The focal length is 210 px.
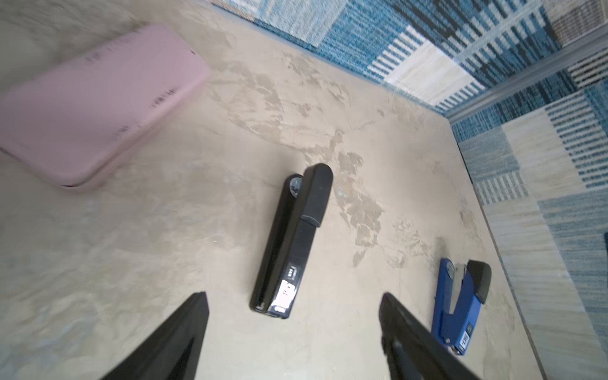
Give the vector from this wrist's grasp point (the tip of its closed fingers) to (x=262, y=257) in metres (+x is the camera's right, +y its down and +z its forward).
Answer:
(-0.030, 0.023, 0.135)

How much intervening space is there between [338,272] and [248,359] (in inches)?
5.30

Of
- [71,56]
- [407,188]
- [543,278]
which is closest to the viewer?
[71,56]

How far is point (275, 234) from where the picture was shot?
0.240 meters

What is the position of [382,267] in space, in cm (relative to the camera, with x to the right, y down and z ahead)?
(13.7, 11.8, 32.0)

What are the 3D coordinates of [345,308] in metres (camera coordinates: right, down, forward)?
(0.067, 0.145, 0.263)

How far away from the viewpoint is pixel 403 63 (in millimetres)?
493

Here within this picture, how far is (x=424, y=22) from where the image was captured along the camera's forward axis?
0.410 meters

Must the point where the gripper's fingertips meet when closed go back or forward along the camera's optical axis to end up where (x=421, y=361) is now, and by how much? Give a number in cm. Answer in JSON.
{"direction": "back", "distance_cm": 3.4}

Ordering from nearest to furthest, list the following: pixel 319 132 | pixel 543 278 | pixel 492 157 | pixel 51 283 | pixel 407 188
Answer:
pixel 51 283 → pixel 319 132 → pixel 407 188 → pixel 543 278 → pixel 492 157

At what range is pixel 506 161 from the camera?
61.0cm

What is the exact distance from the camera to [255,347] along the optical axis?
19.9cm

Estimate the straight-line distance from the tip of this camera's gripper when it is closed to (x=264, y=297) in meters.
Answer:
0.116

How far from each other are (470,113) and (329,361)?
0.804 meters

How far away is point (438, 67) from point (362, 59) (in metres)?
0.212

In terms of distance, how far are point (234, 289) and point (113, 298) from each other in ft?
0.303

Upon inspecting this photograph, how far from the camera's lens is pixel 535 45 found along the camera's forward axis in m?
0.501

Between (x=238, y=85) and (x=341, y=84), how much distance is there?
0.222 m

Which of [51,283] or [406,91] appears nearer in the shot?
[51,283]

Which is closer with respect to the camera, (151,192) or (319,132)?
(151,192)

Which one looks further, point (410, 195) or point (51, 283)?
point (410, 195)

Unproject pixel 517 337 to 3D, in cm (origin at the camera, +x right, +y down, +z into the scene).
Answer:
(50.7, 32.2, 47.6)

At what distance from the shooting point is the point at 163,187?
200 millimetres

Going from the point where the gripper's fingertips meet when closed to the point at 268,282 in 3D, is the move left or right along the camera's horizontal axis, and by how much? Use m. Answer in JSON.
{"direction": "left", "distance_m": 0.023}

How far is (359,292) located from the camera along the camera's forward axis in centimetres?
28.2

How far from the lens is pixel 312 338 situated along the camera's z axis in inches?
9.05

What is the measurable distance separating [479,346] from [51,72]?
67.4 cm
